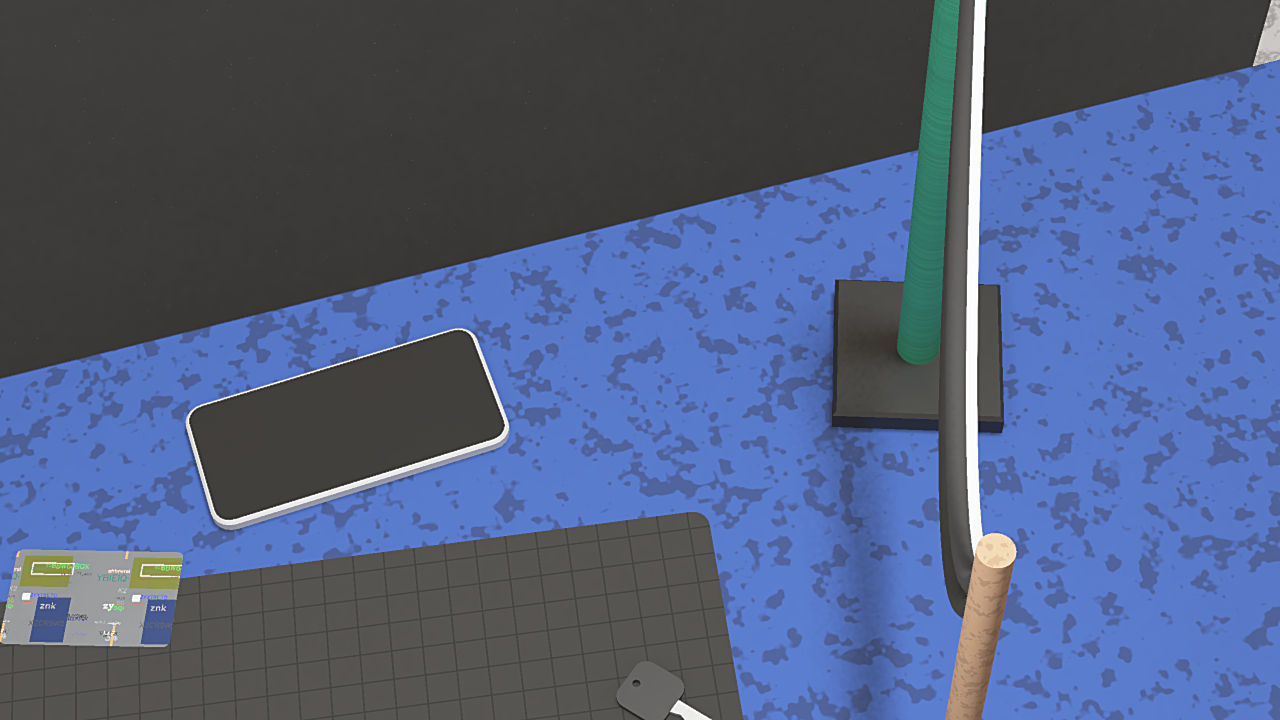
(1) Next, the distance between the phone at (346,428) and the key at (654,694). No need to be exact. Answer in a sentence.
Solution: In the real scene, the phone at (346,428) and the key at (654,694) are separated by 0.2 metres, point to point.
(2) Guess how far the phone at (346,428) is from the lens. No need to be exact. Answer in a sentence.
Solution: The range from the camera to the phone at (346,428) is 1.3 metres.
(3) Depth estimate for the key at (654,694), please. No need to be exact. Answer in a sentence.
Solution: The distance between the lens and the key at (654,694) is 1.2 metres.
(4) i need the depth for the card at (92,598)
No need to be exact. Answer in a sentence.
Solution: From the lens, the card at (92,598) is about 1.2 metres away.
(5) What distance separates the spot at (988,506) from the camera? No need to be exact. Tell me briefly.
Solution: The spot at (988,506) sits 1.2 metres from the camera.
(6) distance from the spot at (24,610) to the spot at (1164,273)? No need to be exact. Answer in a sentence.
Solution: The direct distance between the spot at (24,610) and the spot at (1164,273) works out to 0.6 metres.
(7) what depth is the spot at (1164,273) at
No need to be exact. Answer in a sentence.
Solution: The camera sees the spot at (1164,273) at a depth of 1.3 metres.
